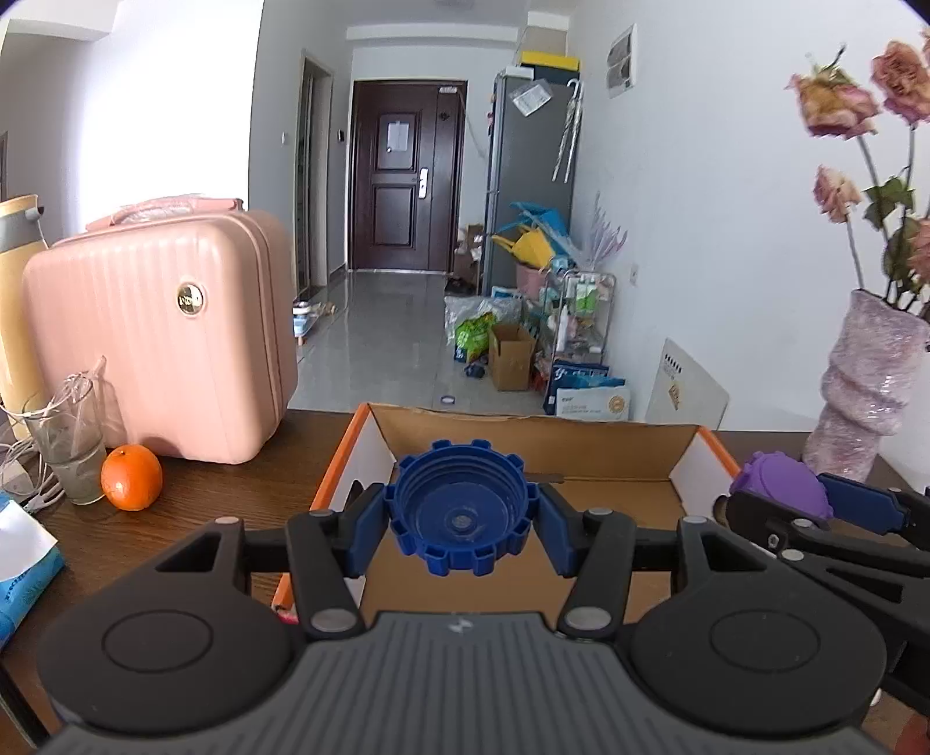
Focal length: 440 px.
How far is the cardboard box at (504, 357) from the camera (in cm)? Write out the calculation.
True span ≈ 22.2 cm
Edges: (489, 357), (532, 358)
Span in pixels = √((532 - 489)² + (358 - 357)²) = 43 px
Distance = focal length · true span / span in pixels = 440 · 22.2 / 43 = 227.2 cm
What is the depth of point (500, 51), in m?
3.399
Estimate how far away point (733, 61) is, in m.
0.779
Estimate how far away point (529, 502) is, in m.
0.133
